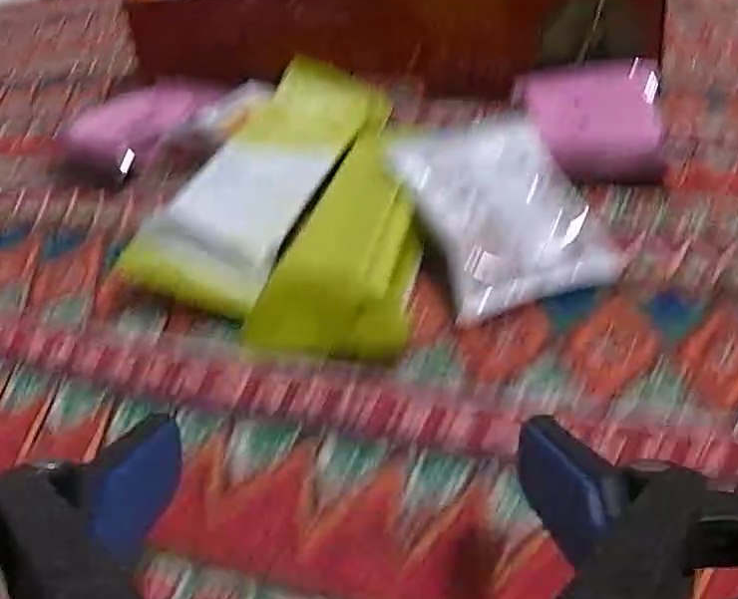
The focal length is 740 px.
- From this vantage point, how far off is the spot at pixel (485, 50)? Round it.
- The estimated depth of the spot at pixel (485, 50) from the camera is 15 inches.
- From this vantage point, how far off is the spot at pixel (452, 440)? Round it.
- The estimated depth of the spot at pixel (452, 440) from the camera is 8 inches.
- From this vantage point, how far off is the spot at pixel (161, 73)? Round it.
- The estimated depth of the spot at pixel (161, 73) from the camera is 17 inches.
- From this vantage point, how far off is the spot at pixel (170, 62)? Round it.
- The estimated depth of the spot at pixel (170, 62) from the camera is 17 inches.
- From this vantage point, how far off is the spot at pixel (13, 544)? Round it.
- The estimated depth of the spot at pixel (13, 544) from the camera is 3 inches.
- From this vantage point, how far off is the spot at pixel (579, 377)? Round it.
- The estimated depth of the spot at pixel (579, 377) from the camera is 8 inches.
